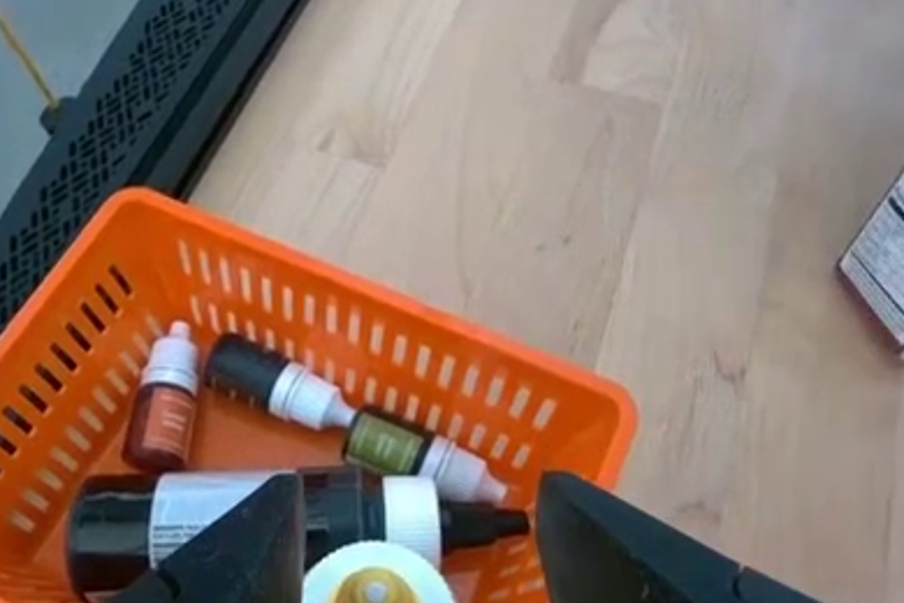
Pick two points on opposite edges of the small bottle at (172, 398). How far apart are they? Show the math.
True size ≈ 1.8 cm
Opposite edges: (137, 391), (196, 403)
Size in pixels = √((196 − 137)² + (403 − 391)²) = 60 px
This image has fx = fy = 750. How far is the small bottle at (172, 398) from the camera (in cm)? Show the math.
Depth = focal length × true size / size in pixels = 750 × 1.8 / 60 = 22.5 cm
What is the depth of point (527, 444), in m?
0.207
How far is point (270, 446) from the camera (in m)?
0.233
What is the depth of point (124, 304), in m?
0.222
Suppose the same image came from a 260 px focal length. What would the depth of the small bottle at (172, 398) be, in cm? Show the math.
Depth = focal length × true size / size in pixels = 260 × 1.8 / 60 = 7.8 cm
